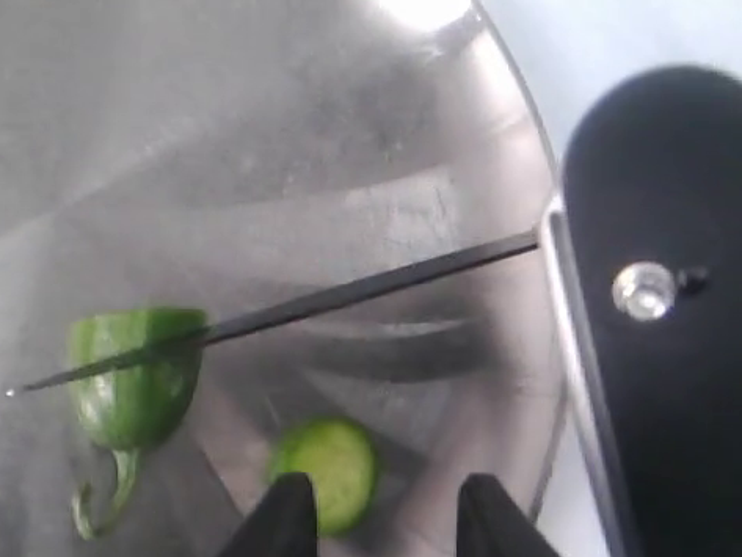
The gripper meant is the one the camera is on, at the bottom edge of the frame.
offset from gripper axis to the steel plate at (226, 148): 2in left, 2in up.
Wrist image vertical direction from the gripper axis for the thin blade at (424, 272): Up.
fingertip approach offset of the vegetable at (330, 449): 2in.
